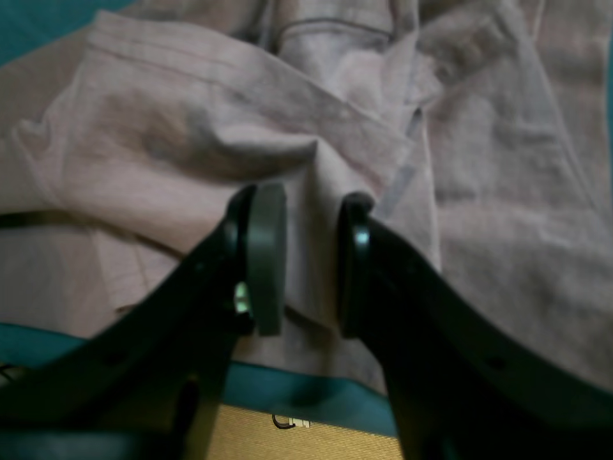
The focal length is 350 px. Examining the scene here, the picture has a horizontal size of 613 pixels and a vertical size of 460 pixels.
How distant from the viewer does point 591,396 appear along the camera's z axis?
4.9cm

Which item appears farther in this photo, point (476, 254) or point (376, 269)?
point (476, 254)

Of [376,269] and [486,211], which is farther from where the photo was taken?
[486,211]

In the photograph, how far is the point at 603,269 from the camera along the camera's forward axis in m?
0.110

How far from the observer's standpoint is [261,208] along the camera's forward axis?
91 mm

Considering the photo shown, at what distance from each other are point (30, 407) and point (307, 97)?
10.8 centimetres

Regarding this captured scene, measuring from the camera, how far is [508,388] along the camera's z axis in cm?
5.1

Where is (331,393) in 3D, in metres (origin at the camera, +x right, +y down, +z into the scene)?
(0.010, 0.067, 0.144)

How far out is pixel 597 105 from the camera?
111 mm

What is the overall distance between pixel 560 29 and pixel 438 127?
0.157ft

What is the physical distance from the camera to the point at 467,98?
0.400ft

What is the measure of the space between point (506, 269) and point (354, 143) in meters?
0.067

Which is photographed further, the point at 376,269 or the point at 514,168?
the point at 514,168

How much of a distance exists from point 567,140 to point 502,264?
0.146 ft

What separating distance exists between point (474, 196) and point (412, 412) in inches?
3.05

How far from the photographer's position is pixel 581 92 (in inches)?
4.44

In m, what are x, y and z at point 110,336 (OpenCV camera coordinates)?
(-0.035, 0.019, 0.062)

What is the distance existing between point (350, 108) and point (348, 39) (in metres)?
0.025

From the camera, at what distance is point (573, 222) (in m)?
0.112

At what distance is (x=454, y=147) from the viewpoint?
12.3 cm

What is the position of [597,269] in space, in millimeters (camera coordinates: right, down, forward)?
(92, 12, 110)
